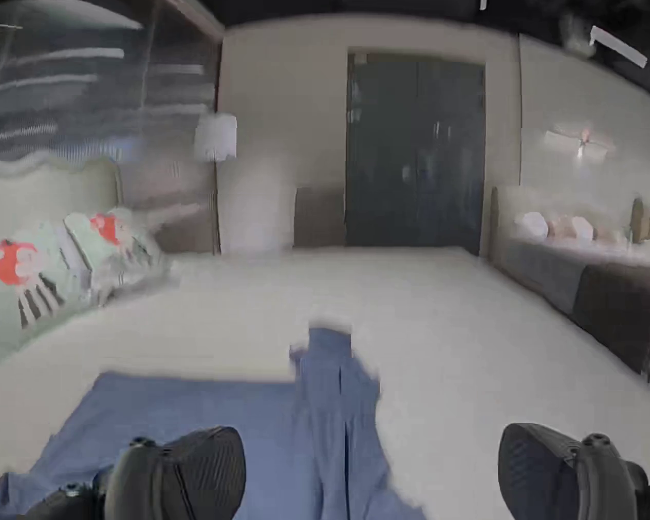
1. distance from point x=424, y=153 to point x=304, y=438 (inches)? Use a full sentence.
The distance of point x=424, y=153 from point x=304, y=438 is about 114.7 in.
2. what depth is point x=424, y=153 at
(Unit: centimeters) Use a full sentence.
Along the camera's viewing axis, point x=424, y=153 is 271.5 cm out.
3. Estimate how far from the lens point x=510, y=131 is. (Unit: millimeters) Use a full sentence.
From where the picture was taken, point x=510, y=131 is about 2517 mm away.
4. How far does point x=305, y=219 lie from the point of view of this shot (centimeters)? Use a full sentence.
In camera coordinates, point x=305, y=219 has a depth of 218.9 cm.
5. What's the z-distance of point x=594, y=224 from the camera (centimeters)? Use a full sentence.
The range from the camera to point x=594, y=224 is 216.7 cm.
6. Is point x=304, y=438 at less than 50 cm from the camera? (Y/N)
Y
